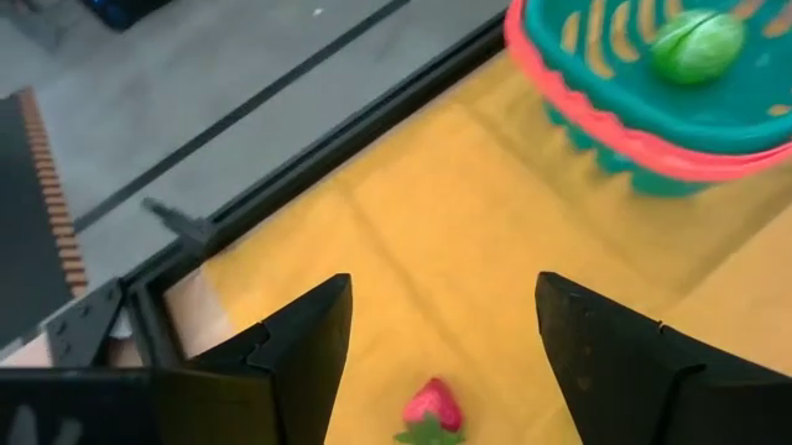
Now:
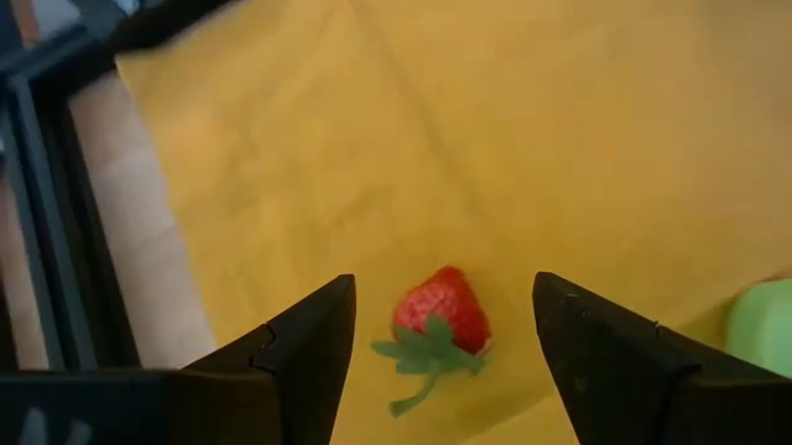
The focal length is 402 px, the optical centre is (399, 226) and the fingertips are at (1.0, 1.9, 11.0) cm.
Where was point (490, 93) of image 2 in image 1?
[447, 260]
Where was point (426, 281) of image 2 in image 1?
[420, 389]
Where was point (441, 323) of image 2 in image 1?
[433, 415]
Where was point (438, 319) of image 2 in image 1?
[431, 413]
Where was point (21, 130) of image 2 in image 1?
[143, 318]
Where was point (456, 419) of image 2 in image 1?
out of view
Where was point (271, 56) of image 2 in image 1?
[303, 248]
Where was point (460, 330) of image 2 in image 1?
[447, 421]
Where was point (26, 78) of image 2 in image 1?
[143, 283]
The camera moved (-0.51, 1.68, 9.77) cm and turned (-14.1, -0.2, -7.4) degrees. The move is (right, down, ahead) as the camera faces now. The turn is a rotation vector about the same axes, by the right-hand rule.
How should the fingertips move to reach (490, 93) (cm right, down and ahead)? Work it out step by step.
In image 1: (447, 260)
Lens distortion: small
With the camera's turn undone = (447, 260) rotated by (14.1, 0.2, 7.4) degrees = (450, 167)
Shift in y = 167 - 93 = 74 px
Pixels from centre = 167 - 226 = -59 px
Depth = (focal length · move down - pixels from centre · move ahead) / shift = (402 · 1.68 - (-59) · 9.77) / 74 = (675.36 - (-576.43)) / 74 = 1251.79 / 74 = 16.9 cm
Right of the camera = (x - centre x) · depth / focal length = (490 - 399) · 16.9 / 402 = 3.8 cm
Down from the camera = (y - centre y) · depth / focal length = (93 - 226) · 16.9 / 402 = -5.6 cm
Offset = (right, down, depth) - fingertips = (3.8, -5.6, 16.9) - (1.0, 1.9, 11.0) = (2.8, -7.5, 5.9) cm
Would closing now pinch that exact spot? no
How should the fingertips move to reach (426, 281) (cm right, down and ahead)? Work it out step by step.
In image 1: (420, 389)
Lens distortion: small
With the camera's turn undone = (420, 389) rotated by (14.1, 0.2, 7.4) degrees = (406, 284)
Shift in x = 406 - 426 = -20 px
Pixels from centre = 406 - 399 = 7 px
Depth = (focal length · move right - pixels from centre · move ahead) / shift = (402 · (-0.51) - 7 · 9.77) / (-20) = (-205.02 - 68.39) / (-20) = -273.41 / (-20) = 13.7 cm
Right of the camera = (x - centre x) · depth / focal length = (426 - 399) · 13.7 / 402 = 0.9 cm
Down from the camera = (y - centre y) · depth / focal length = (281 - 226) · 13.7 / 402 = 1.9 cm
Offset = (right, down, depth) - fingertips = (0.9, 1.9, 13.7) - (1.0, 1.9, 11.0) = (-0.1, 0.0, 2.7) cm
Would closing now pinch that exact spot? no
